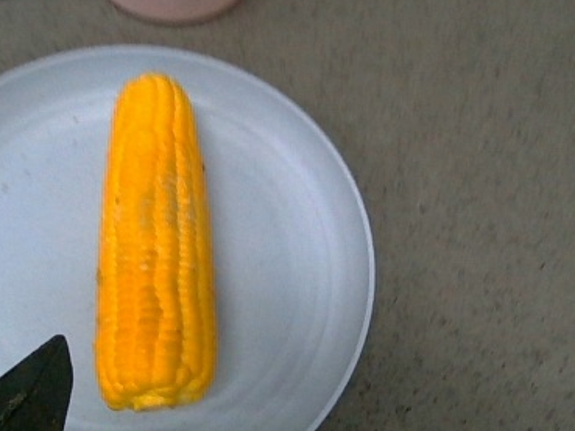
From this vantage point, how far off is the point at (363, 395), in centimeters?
29.1 cm

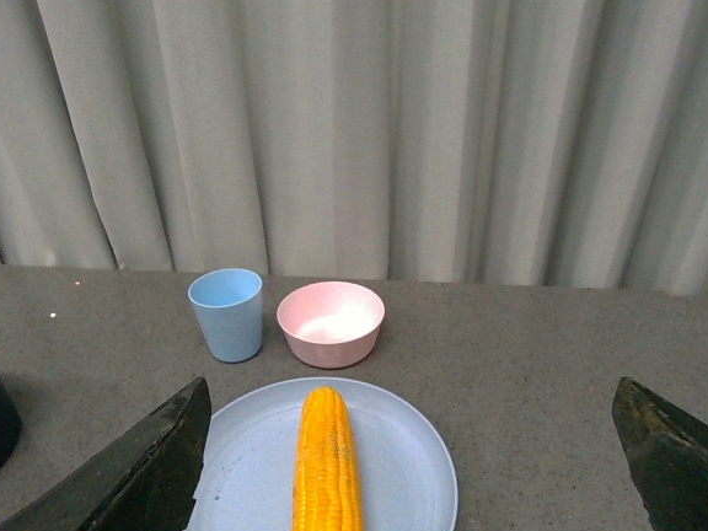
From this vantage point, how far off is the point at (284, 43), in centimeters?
56.3 cm

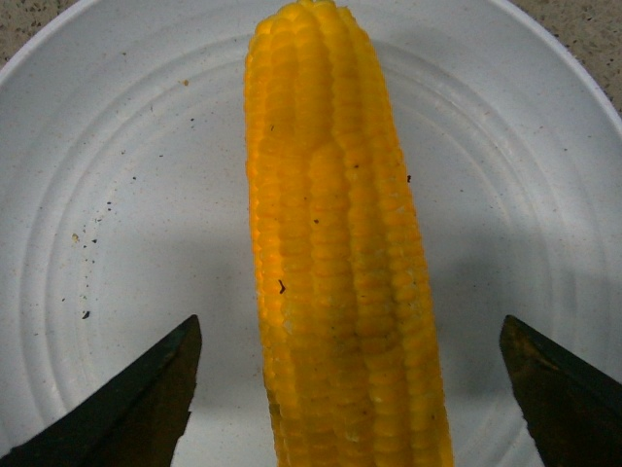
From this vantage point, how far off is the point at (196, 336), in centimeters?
9.8 cm

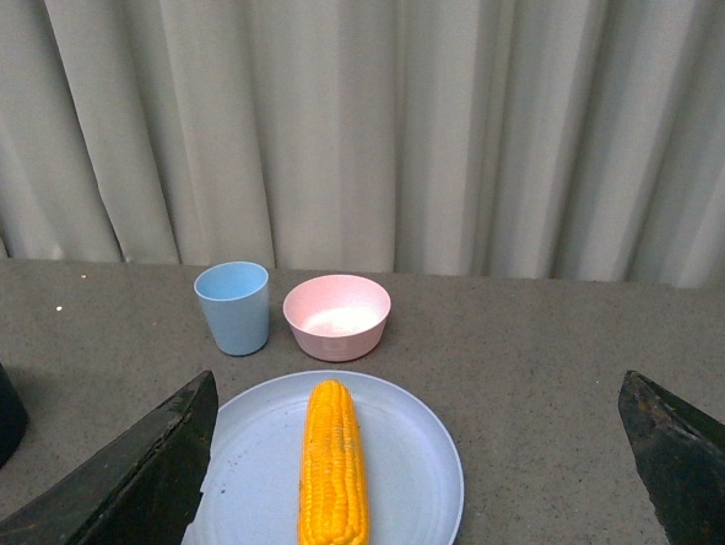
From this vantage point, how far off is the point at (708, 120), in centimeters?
57.8 cm

